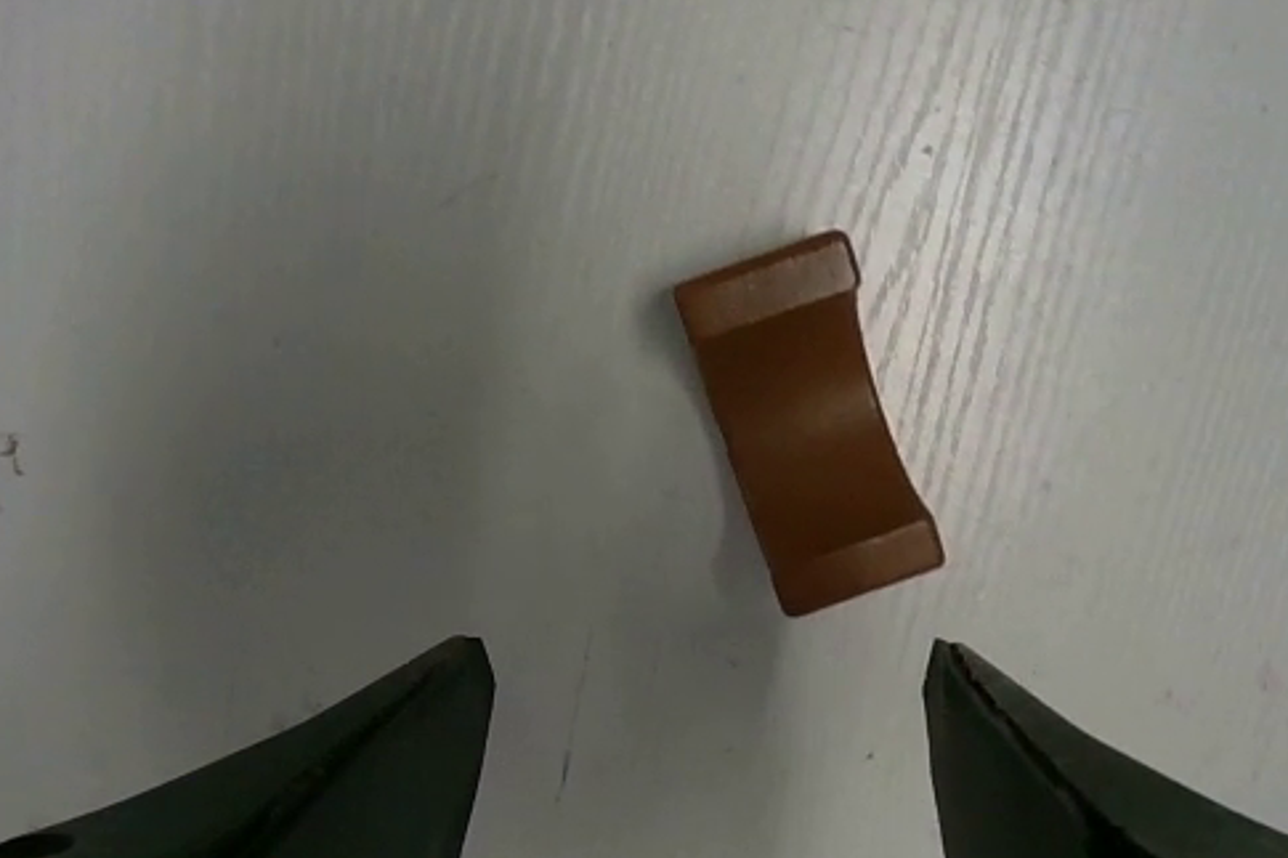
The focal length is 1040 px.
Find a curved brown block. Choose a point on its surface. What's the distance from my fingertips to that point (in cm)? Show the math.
Where the fingertips would meet: at (705, 668), depth ≈ 14.9 cm
Curved brown block: at (845, 529), depth ≈ 17.8 cm
Ahead = object depth − fingertip depth = 17.8 − 14.9 = 2.9 cm
Right of the fingertips ≈ 2.3 cm
Down from the fingertips ≈ -2.0 cm
Distance = √(ahead² + right² + down²) = √(2.9² + 2.3² + (-2.0)²) = 4.2 cm
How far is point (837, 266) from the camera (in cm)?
16.4
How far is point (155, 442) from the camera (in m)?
0.19
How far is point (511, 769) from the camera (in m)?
0.21
